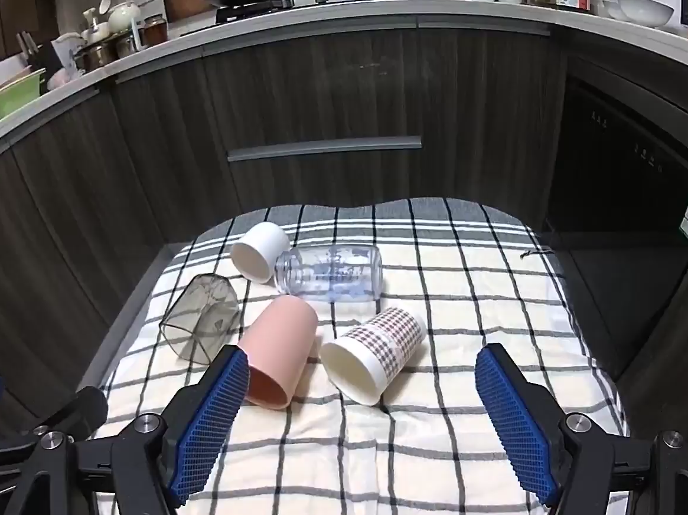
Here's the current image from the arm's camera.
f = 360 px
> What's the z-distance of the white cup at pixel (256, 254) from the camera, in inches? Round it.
18 in.
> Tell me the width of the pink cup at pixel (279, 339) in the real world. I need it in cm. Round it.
7 cm.
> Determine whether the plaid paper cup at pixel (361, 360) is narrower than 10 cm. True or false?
True.
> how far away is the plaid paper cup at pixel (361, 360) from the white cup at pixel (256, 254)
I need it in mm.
230 mm.
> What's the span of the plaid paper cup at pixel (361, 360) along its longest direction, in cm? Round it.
10 cm.
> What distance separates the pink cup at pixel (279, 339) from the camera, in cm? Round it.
34 cm.
